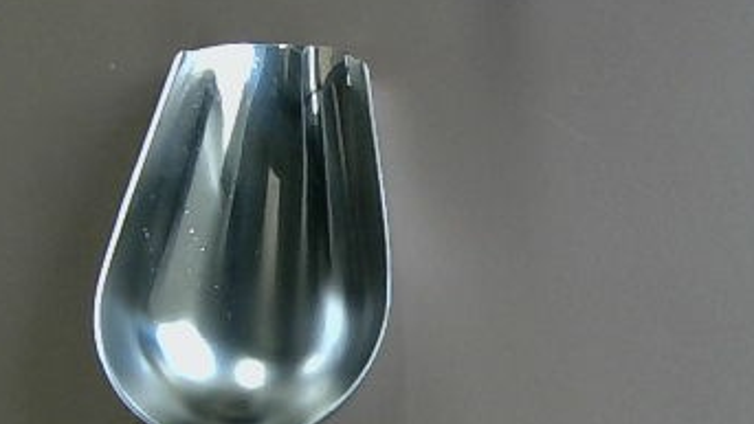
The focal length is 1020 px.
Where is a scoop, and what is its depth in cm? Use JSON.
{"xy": [240, 304], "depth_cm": 34.3}
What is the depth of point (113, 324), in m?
0.332
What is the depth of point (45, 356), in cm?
37.2
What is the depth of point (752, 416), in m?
0.353
